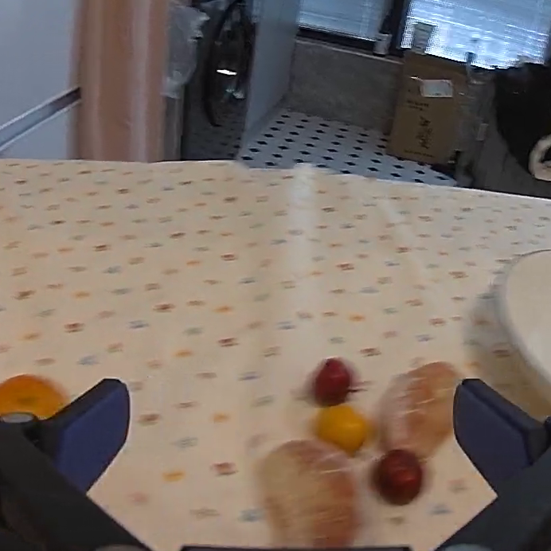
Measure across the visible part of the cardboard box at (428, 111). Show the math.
True size ≈ 48.3 cm
Opposite edges: (419, 162), (439, 57)
Size in pixels = √((439 - 419)² + (162 - 57)²) = 107 px
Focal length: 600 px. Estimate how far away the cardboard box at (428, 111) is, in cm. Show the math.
Distance = focal length × true size / size in pixels = 600 × 48.3 / 107 = 270.8 cm
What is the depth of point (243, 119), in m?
2.247
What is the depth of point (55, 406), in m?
0.237
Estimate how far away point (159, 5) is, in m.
1.200
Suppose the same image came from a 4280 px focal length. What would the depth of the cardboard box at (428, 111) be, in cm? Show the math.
Distance = focal length × true size / size in pixels = 4280 × 48.3 / 107 = 1932.0 cm
